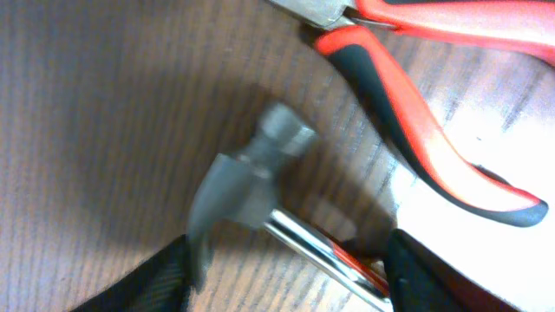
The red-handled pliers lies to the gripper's right.
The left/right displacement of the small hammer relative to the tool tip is 11 mm to the left.
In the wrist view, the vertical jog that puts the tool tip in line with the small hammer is 25 mm up.
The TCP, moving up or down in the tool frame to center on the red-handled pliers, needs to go 71 mm up.
